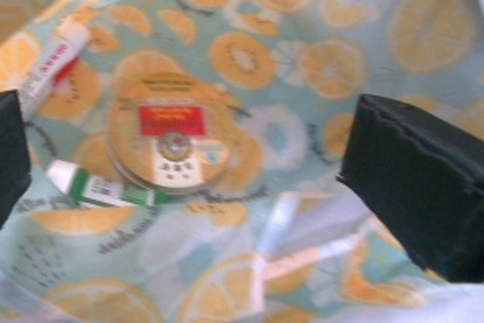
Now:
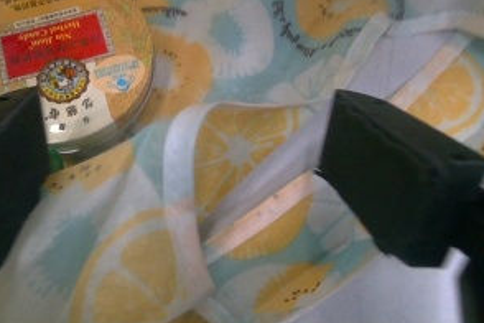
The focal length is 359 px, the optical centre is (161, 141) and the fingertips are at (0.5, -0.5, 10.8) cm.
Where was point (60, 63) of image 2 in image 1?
[174, 134]
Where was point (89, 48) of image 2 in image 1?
[194, 129]
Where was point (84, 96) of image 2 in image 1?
[187, 161]
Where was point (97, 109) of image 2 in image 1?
[193, 171]
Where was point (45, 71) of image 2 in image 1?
[164, 137]
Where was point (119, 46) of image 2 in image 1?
[214, 133]
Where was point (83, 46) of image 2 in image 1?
[190, 127]
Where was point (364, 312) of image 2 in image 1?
out of view
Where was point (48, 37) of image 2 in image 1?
[169, 114]
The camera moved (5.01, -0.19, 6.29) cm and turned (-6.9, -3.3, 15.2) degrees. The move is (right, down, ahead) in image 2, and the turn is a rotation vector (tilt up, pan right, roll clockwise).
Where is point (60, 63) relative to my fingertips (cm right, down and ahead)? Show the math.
Same point in image 1: (174, 134)
Lens distortion: small
Corrected for the turn = (174, 134) rotated by (6.9, 3.3, -15.2) degrees = (187, 85)
Parallax in x = 187 - 60 = 127 px
Pixels from centre = 187 - 161 = 26 px
Depth = (focal length * move right - pixels from centre * move ahead) / parallax = (359 * 5.01 - 26 * 6.29) / 127 = (1798.59 - 163.54) / 127 = 1635.05 / 127 = 12.9 cm
Right of the camera = (x - centre x) * depth / focal length = (60 - 161) * 12.9 / 359 = -3.6 cm
Down from the camera = (y - centre y) * depth / focal length = (63 - 141) * 12.9 / 359 = -2.8 cm
Offset = (right, down, depth) - fingertips = (-3.6, -2.8, 12.9) - (0.5, -0.5, 10.8) = (-4.1, -2.3, 2.1) cm
Is that point where the fingertips would close? no
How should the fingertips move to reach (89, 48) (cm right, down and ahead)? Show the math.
Same point in image 1: (194, 129)
Lens distortion: small
Corrected for the turn = (194, 129) rotated by (6.9, 3.3, -15.2) degrees = (205, 74)
Parallax in x = 205 - 89 = 116 px
Pixels from centre = 205 - 161 = 44 px
Depth = (focal length * move right - pixels from centre * move ahead) / parallax = (359 * 5.01 - 44 * 6.29) / 116 = (1798.59 - 276.76) / 116 = 1521.83 / 116 = 13.1 cm
Right of the camera = (x - centre x) * depth / focal length = (89 - 161) * 13.1 / 359 = -2.6 cm
Down from the camera = (y - centre y) * depth / focal length = (48 - 141) * 13.1 / 359 = -3.4 cm
Offset = (right, down, depth) - fingertips = (-2.6, -3.4, 13.1) - (0.5, -0.5, 10.8) = (-3.1, -2.9, 2.3) cm
Is that point where the fingertips would close? no
